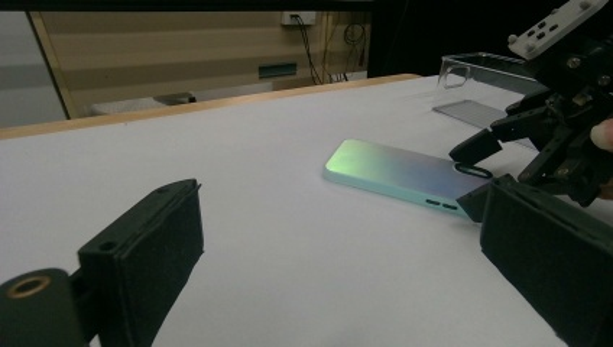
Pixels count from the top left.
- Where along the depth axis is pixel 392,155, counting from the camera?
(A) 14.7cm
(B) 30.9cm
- B
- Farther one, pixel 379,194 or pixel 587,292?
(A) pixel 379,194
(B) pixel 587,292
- A
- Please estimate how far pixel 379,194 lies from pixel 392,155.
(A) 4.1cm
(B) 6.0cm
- B
